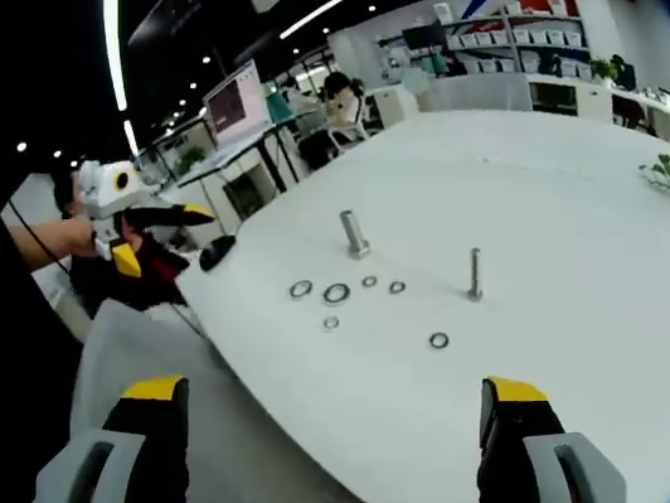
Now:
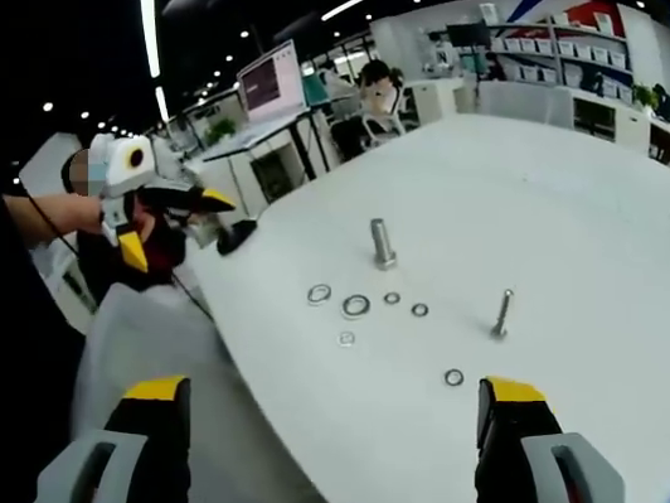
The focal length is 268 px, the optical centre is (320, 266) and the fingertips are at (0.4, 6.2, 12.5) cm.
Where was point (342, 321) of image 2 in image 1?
[324, 308]
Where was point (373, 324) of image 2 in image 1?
[354, 307]
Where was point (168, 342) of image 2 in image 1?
[161, 351]
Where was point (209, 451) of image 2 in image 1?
[208, 453]
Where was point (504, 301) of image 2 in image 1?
[473, 261]
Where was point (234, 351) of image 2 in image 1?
[225, 351]
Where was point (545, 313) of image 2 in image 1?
[519, 273]
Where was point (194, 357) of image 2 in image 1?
[189, 367]
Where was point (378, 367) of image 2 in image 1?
[363, 344]
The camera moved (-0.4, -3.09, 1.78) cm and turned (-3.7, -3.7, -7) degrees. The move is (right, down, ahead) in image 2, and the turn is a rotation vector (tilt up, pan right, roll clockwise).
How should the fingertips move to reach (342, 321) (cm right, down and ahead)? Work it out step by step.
Same point in image 1: (324, 308)
Lens distortion: small
Without the rotation = (324, 308) rotated by (3.7, 3.7, 7) degrees = (337, 292)
Disparity in y = 292 - 321 = -29 px
Pixels from centre = 292 - 266 = 26 px
Depth = (focal length * move down - pixels from centre * move ahead) / disparity = (268 * (-3.09) - 26 * 1.78) / (-29) = (-828.12 - 46.28) / (-29) = -874.4 / (-29) = 30.2 cm
Right of the camera = (x - centre x) * depth / focal length = (342 - 320) * 30.2 / 268 = 2.5 cm
Down from the camera = (y - centre y) * depth / focal length = (321 - 266) * 30.2 / 268 = 6.2 cm
Offset = (right, down, depth) - fingertips = (2.5, 6.2, 30.2) - (0.4, 6.2, 12.5) = (2.1, 0.0, 17.7) cm
Between the fingers? no
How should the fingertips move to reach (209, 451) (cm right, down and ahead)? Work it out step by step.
Same point in image 1: (208, 453)
Lens distortion: too large to triangulate
Depth by eye ≈ 20.1 cm
Right of the camera ≈ -10.9 cm
Down from the camera ≈ 18.3 cm
Offset = (right, down, depth) - fingertips = (-10.9, 18.3, 20.1) - (0.4, 6.2, 12.5) = (-11.3, 12.1, 7.6) cm
Between the fingers? no
